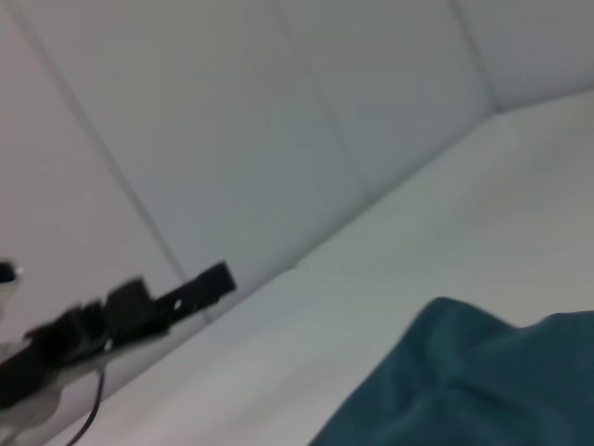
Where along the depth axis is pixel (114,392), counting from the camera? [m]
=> 0.818 metres
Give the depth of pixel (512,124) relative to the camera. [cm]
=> 105.4 centimetres
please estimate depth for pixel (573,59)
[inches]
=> 39.9 inches
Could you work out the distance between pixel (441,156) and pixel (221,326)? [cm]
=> 55.5 centimetres
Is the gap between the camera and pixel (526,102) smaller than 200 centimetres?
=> yes
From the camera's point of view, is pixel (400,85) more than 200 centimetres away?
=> no
